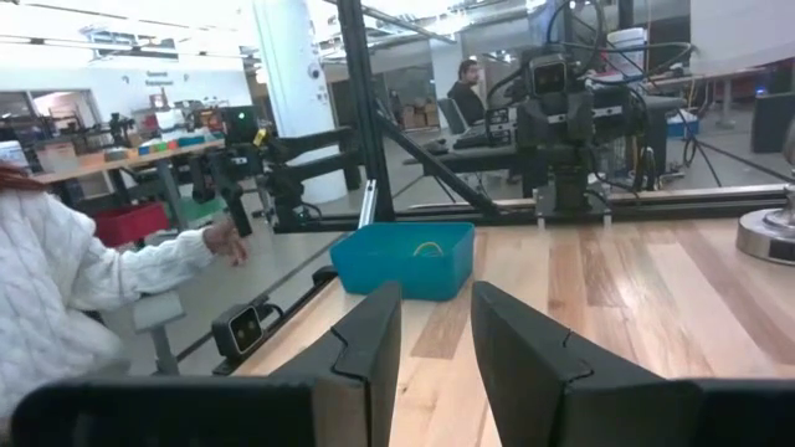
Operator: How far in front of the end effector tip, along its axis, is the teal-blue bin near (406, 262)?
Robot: About 382 mm, forward only.
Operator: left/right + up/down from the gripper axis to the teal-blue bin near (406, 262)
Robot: Move 3 mm to the left and 175 mm down.
